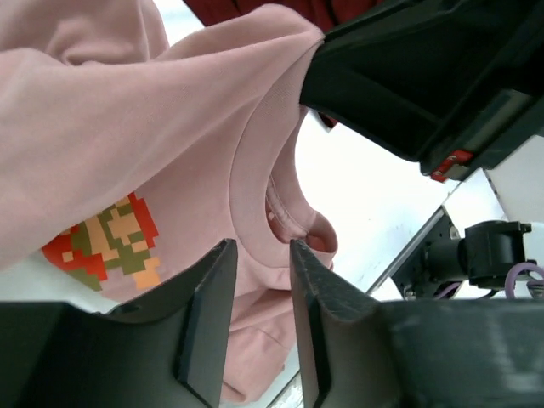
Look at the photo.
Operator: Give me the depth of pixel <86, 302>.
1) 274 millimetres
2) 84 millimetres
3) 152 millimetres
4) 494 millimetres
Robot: 1
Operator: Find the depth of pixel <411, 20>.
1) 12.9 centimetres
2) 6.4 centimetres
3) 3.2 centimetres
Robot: 1
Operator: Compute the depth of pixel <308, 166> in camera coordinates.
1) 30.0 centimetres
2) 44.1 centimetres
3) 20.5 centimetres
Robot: 2
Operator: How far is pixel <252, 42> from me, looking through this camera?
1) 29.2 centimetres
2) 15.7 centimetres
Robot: 2
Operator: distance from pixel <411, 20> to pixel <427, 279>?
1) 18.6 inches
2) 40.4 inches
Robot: 1
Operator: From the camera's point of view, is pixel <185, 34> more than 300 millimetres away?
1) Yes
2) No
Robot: 1
